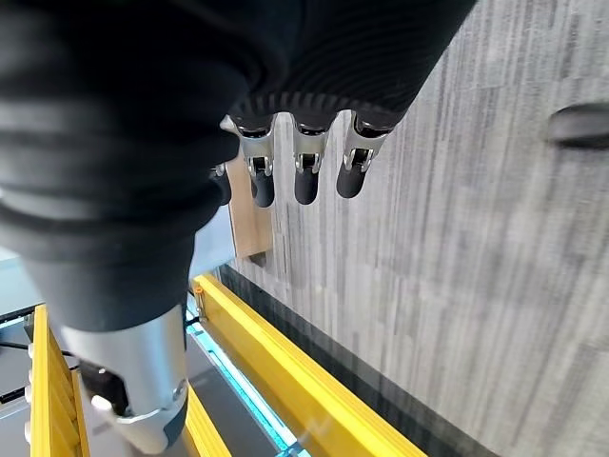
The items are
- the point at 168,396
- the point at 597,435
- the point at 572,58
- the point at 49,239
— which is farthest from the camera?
the point at 597,435

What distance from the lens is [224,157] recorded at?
63 millimetres

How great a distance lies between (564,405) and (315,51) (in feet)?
2.511

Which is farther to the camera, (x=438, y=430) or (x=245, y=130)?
(x=438, y=430)

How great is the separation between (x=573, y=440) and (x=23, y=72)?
2.785 ft

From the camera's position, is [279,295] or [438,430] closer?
[438,430]

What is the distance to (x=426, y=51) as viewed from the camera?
69mm

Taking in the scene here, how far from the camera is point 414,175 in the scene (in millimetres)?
638

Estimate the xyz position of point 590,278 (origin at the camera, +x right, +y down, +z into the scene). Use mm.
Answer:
(473, 53, 467)

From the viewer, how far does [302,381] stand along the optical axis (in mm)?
917

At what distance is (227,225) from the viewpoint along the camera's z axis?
41.00 inches

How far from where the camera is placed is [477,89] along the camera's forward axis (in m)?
0.507

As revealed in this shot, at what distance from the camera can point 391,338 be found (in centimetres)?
82.3

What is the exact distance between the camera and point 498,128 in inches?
19.86

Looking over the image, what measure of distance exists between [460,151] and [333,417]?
0.750m

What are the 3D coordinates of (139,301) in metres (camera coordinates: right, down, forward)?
(-0.030, 0.011, 0.060)

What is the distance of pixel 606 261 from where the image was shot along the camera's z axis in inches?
17.61

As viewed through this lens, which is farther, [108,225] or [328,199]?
[328,199]

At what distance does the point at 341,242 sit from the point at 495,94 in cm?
48.3

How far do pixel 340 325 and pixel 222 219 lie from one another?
529 millimetres

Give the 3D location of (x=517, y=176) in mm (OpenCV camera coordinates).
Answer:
(384, -114, 507)

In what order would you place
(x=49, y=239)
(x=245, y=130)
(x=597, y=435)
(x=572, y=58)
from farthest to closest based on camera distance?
(x=597, y=435) → (x=572, y=58) → (x=245, y=130) → (x=49, y=239)

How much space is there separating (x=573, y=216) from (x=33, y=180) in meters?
0.637
